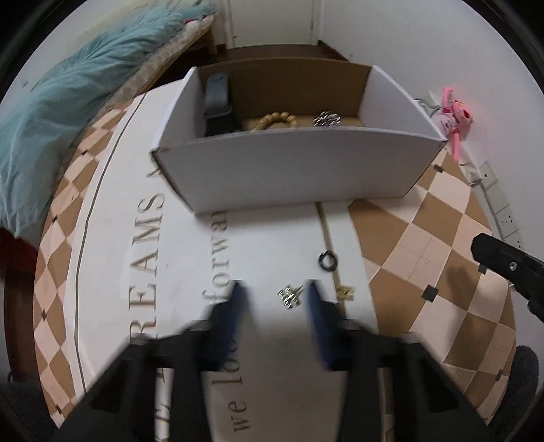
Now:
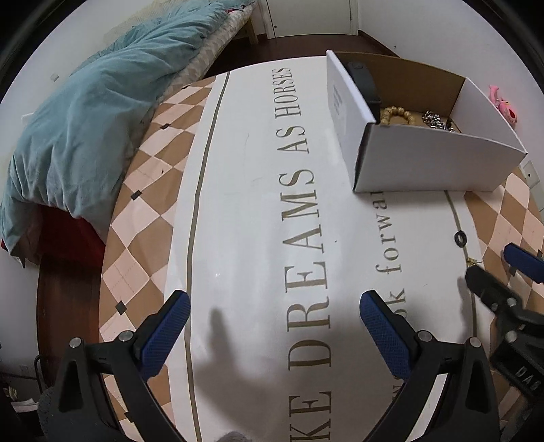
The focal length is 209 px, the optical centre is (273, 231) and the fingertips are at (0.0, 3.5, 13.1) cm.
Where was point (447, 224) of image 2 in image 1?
[308, 244]
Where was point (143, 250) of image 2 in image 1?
[54, 267]
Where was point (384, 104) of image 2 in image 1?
[262, 112]
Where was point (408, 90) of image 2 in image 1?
[298, 92]
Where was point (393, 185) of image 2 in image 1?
[235, 202]
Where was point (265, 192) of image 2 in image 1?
[126, 218]
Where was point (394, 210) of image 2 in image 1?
[236, 231]
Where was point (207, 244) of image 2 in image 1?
[88, 265]
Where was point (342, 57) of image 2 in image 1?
[205, 72]
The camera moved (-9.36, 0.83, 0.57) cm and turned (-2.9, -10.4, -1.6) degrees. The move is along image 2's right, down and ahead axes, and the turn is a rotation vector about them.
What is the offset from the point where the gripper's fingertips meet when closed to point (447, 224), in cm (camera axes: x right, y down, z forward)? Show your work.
In image 1: (308, 244)
Lens distortion: too large to triangulate
Estimated depth ≈ 12.8 cm
Right of the camera ≈ 14.3 cm
Down from the camera ≈ -0.5 cm
From the fingertips = (right, down, depth) - fingertips = (14.3, -0.5, 12.8) - (0.0, 3.5, 13.1) = (14.3, -4.0, -0.3) cm
Would the fingertips close on that exact spot? no
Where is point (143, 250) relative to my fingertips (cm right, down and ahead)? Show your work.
In image 1: (54, 267)
Lens distortion: too large to triangulate
Estimated depth ≈ 16.6 cm
Right of the camera ≈ -12.0 cm
Down from the camera ≈ 1.7 cm
From the fingertips = (right, down, depth) - fingertips = (-12.0, 1.7, 16.6) - (0.0, 3.5, 13.1) = (-12.0, -1.8, 3.5) cm
Would the fingertips close on that exact spot? no
